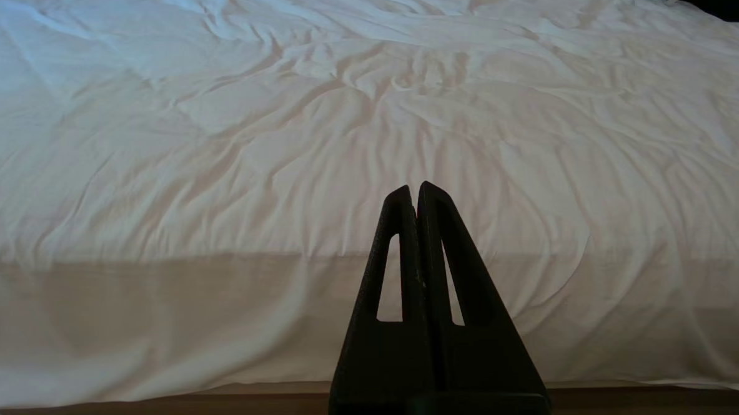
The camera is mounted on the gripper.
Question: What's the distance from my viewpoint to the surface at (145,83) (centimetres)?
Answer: It's about 55.4 centimetres away.

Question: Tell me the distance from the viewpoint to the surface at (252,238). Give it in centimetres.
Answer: Estimated at 39.3 centimetres.

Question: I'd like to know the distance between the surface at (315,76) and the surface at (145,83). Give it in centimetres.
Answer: Roughly 22.9 centimetres in a straight line.

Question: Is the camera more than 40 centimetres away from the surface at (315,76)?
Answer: Yep.

